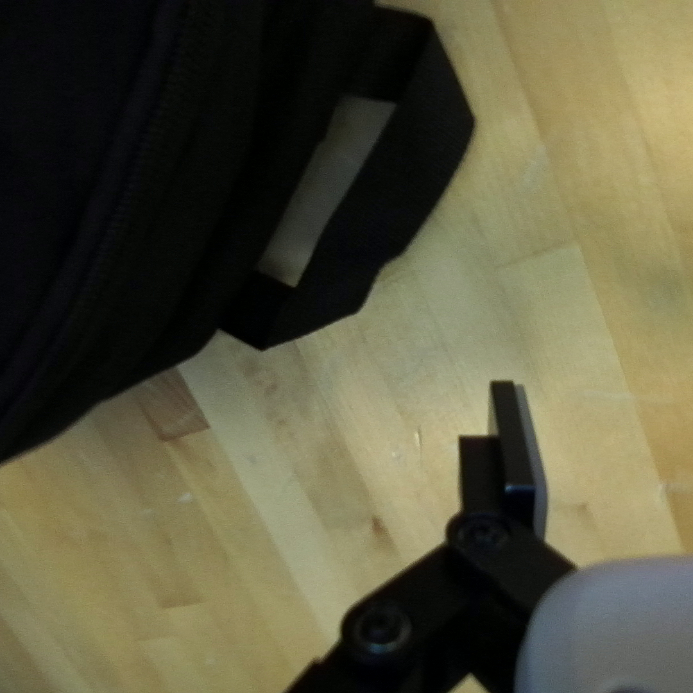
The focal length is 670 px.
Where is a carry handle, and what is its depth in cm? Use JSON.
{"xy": [404, 76], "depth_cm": 20.4}
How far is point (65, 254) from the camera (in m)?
0.144
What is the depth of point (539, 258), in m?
0.221
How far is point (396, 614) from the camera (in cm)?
9.5
